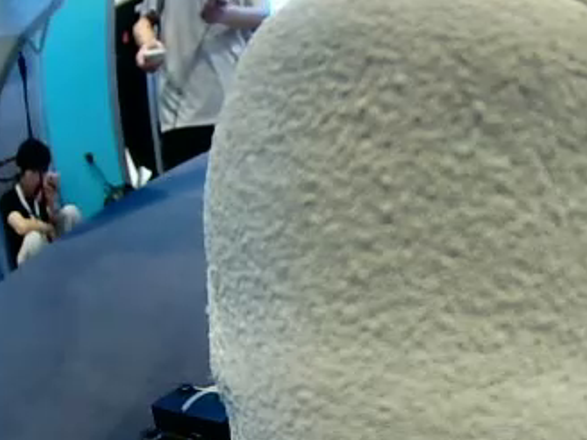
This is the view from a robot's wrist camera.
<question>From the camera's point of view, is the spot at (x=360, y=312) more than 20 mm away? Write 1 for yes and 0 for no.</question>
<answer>1</answer>
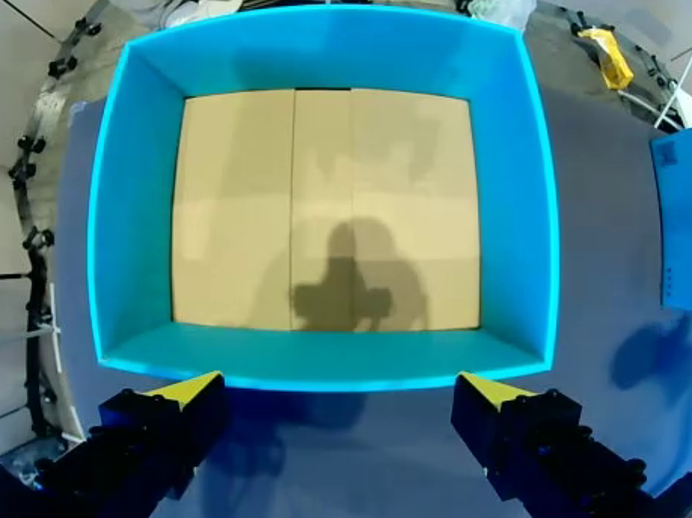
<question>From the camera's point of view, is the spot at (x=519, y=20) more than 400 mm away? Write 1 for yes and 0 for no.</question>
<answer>1</answer>
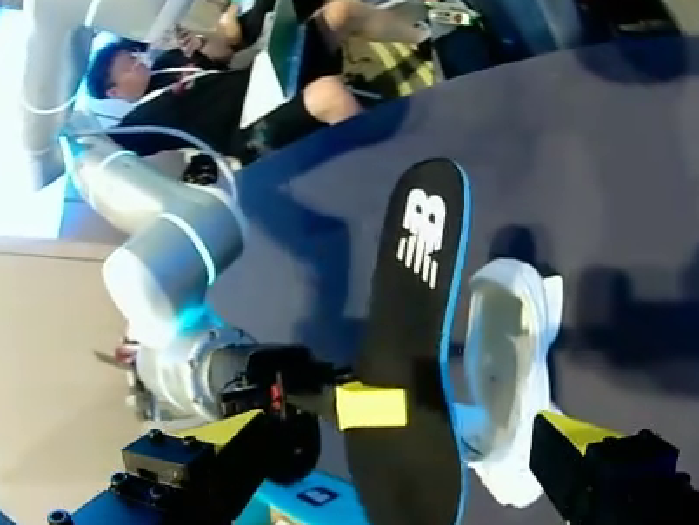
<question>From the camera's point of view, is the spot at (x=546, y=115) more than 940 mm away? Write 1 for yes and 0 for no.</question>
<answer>0</answer>
